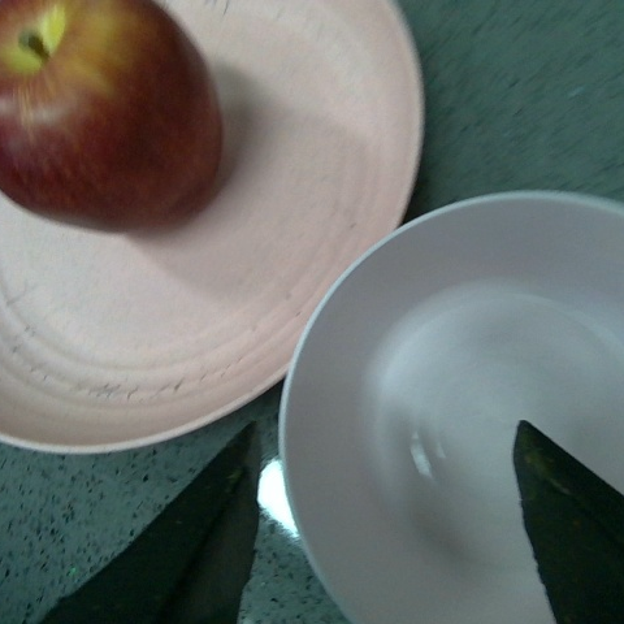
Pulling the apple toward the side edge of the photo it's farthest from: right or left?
right
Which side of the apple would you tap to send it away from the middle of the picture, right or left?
right
